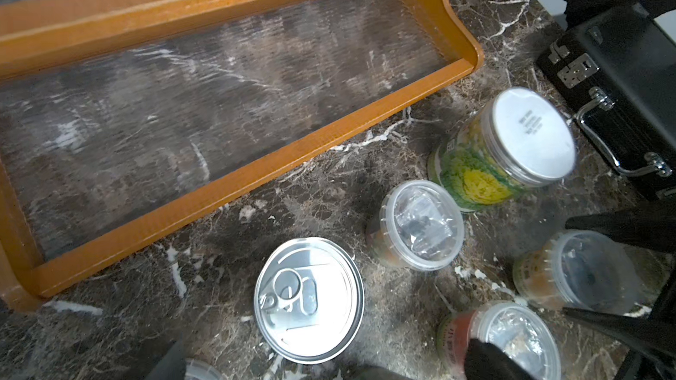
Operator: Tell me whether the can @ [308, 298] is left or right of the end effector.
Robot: left
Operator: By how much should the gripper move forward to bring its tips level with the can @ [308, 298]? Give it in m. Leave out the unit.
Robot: 0.083
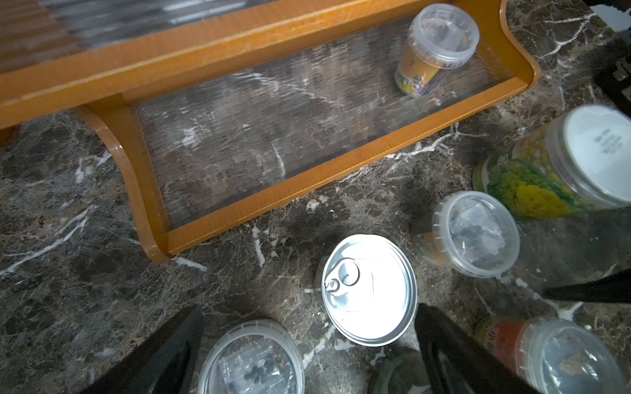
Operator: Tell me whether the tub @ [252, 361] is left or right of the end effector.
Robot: left
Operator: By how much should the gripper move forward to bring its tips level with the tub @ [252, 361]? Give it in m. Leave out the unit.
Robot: 0.023
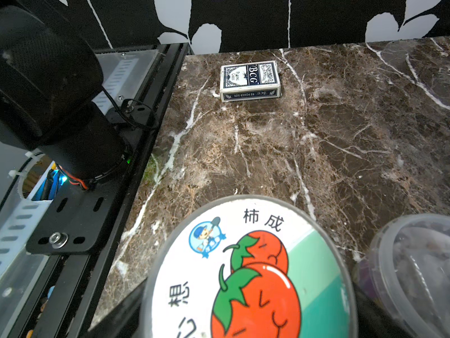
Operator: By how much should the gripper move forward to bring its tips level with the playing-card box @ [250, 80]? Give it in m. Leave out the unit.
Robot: 0.248
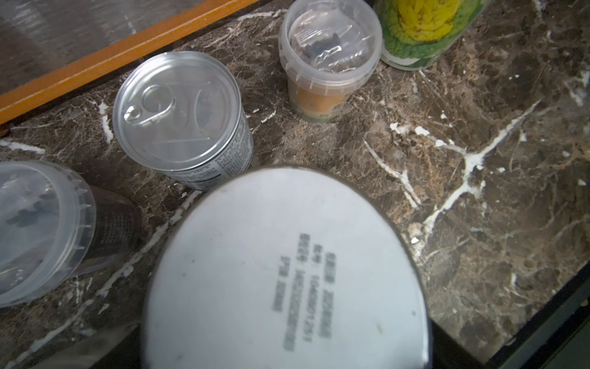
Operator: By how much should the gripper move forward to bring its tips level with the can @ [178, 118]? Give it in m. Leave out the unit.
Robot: 0.066
